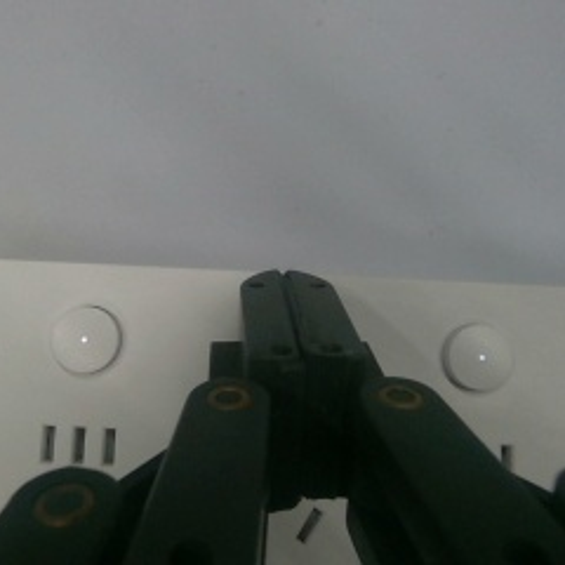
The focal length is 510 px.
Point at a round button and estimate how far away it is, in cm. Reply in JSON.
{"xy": [85, 333], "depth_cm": 10.8}
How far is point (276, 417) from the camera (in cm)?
7.3
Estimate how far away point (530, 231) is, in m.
0.15
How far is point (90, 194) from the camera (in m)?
0.14
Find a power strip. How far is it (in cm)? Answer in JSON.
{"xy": [41, 361], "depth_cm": 10.8}
